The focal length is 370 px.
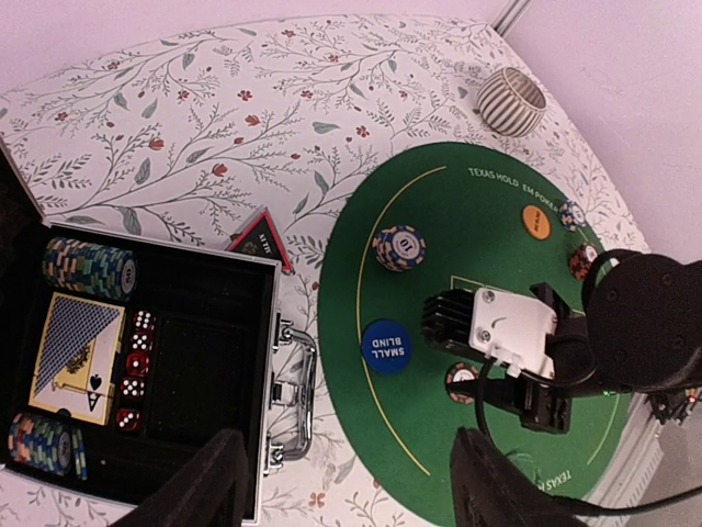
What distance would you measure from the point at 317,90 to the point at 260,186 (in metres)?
0.158

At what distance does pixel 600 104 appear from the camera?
0.602 meters

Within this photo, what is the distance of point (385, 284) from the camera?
1.151 ft

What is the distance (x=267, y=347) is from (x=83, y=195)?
0.226 meters

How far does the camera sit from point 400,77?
0.483m

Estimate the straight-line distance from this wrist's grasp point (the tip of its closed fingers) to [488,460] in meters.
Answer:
0.038

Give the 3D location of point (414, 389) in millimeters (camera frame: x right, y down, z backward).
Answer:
(59, 118, -321)

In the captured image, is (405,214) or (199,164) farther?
(405,214)

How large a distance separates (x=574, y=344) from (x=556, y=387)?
2.9 cm

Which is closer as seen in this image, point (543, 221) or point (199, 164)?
point (199, 164)

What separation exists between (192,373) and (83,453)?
0.105m

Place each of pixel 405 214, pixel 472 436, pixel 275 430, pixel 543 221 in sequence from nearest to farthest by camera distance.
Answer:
pixel 472 436
pixel 275 430
pixel 405 214
pixel 543 221

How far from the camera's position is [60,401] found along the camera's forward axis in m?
0.200

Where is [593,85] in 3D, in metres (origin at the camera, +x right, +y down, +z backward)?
(0.502, -0.355, -0.595)

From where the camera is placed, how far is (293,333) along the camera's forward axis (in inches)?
11.48

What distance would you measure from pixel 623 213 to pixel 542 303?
548 millimetres

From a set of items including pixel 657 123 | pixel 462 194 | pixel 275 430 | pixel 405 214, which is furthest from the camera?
pixel 657 123

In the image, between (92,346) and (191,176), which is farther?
(191,176)

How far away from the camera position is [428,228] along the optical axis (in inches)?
15.46

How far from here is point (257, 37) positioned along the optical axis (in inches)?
16.82

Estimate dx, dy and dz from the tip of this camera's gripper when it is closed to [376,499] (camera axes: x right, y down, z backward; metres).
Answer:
(0.024, 0.153, -0.181)

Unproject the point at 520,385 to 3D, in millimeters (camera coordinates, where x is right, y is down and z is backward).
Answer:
(114, 84, -220)

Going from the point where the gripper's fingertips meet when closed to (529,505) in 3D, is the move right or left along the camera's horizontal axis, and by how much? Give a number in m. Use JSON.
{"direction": "right", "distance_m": 0.034}

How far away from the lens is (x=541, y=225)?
1.490 ft

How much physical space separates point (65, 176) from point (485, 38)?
0.746m

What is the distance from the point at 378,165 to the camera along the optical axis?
40.6 centimetres

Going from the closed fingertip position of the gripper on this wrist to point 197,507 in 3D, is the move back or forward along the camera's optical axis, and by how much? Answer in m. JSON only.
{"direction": "back", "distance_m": 0.030}
